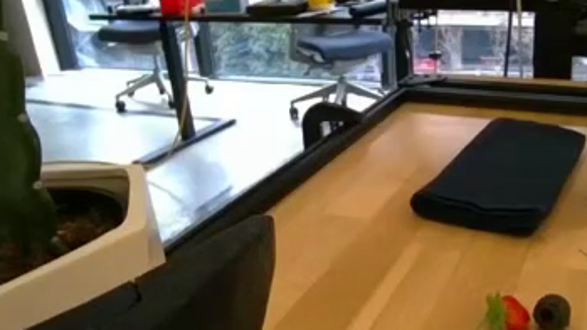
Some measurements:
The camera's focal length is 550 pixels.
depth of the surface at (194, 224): 0.469 m
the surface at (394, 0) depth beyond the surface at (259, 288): 1.094 m
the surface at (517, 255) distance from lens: 0.402 m
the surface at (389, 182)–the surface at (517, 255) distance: 0.171 m
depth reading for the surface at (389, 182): 0.546 m
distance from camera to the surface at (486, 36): 2.757 m
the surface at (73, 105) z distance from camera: 4.017 m
